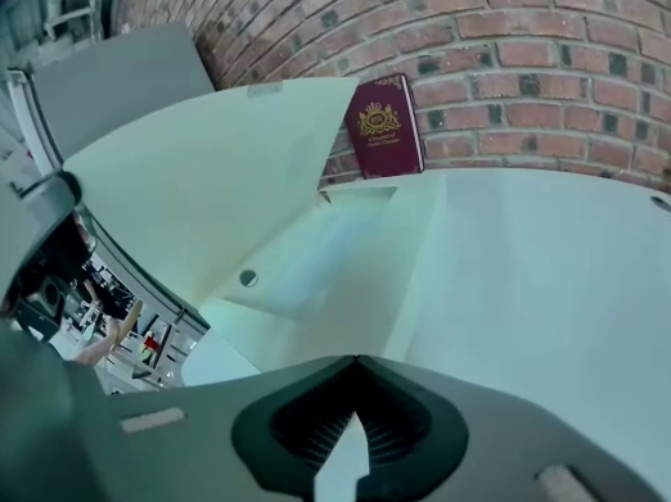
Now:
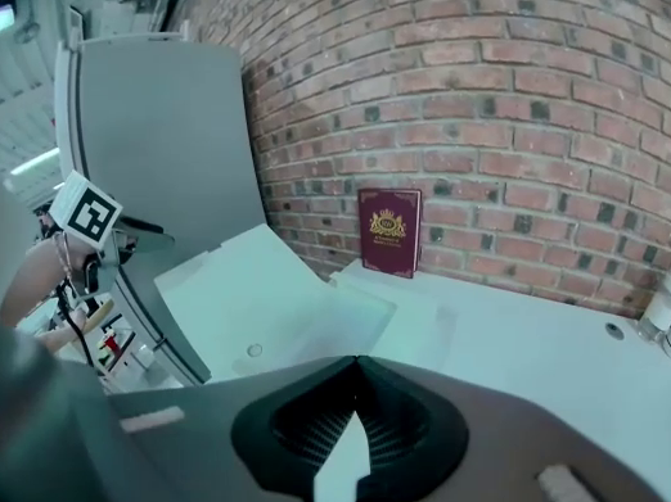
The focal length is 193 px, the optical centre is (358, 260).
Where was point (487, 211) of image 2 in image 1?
[485, 77]
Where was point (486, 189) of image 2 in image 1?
[476, 54]
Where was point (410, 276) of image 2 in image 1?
[419, 172]
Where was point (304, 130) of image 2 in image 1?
[267, 63]
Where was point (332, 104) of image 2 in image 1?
[287, 27]
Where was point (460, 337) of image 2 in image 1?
[490, 214]
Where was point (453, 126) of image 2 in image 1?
[417, 1]
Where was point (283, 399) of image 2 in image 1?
on the gripper
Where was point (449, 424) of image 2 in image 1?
on the gripper
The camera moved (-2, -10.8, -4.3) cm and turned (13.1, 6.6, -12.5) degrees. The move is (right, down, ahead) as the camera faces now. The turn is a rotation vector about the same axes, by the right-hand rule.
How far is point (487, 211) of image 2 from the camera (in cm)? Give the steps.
Same point in image 1: (485, 77)
Lens distortion: too large to triangulate
Estimated depth ≈ 36.7 cm
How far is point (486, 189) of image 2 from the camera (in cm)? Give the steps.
Same point in image 1: (476, 54)
Lens distortion: too large to triangulate
Estimated depth ≈ 34.9 cm
